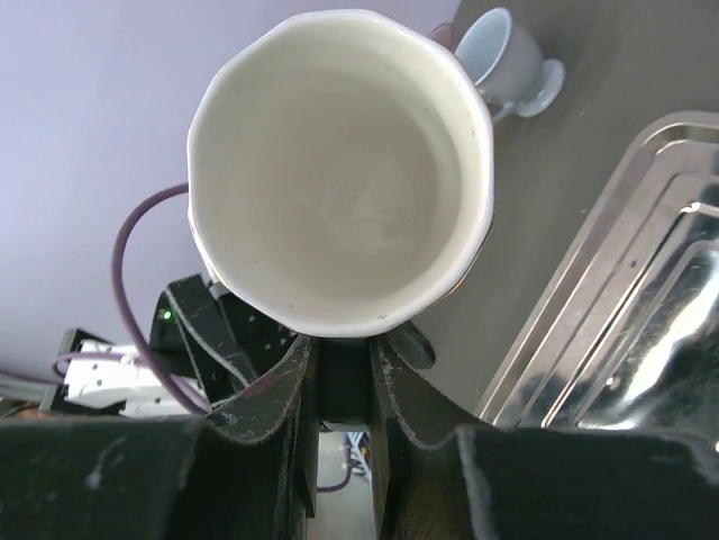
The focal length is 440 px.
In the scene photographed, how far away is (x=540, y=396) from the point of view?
1.301 feet

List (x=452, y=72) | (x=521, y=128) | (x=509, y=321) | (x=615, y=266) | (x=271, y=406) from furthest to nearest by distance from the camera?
(x=521, y=128) → (x=509, y=321) → (x=615, y=266) → (x=452, y=72) → (x=271, y=406)

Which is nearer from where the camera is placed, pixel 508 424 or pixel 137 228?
pixel 508 424

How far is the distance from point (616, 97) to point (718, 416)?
0.285 metres

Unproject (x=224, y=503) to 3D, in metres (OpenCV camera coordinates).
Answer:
(-0.012, 0.020, 0.037)

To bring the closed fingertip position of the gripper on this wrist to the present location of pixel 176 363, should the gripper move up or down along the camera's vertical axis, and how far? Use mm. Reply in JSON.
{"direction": "down", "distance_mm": 49}

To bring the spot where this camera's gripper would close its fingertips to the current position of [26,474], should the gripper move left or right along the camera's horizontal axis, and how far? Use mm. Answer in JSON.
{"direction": "left", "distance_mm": 20}

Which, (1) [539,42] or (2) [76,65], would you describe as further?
(2) [76,65]

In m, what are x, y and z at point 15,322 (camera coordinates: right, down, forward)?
(-0.548, 0.077, 0.692)

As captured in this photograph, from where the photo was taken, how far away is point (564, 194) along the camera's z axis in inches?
16.91

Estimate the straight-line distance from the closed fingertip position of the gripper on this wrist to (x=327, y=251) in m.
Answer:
0.029

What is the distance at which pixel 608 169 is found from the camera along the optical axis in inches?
15.56

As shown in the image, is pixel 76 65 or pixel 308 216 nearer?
pixel 308 216

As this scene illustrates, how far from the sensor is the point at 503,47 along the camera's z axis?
415 mm

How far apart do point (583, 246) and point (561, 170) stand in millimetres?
93

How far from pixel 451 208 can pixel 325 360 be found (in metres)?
0.059

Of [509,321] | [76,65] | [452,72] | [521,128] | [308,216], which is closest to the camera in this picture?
[452,72]

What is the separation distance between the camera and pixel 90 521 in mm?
29

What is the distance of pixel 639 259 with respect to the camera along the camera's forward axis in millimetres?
348

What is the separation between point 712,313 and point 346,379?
0.974 ft

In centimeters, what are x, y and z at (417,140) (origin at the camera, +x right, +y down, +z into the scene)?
(1.8, -4.1, 13.5)

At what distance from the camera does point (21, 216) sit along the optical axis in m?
0.639

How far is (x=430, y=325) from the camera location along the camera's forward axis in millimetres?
563

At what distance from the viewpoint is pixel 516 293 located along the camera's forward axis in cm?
45.2

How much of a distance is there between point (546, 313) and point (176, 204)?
574 mm

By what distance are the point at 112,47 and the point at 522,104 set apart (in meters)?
0.549

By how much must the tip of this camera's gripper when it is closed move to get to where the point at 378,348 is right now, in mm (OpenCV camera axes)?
(9, 0, -32)
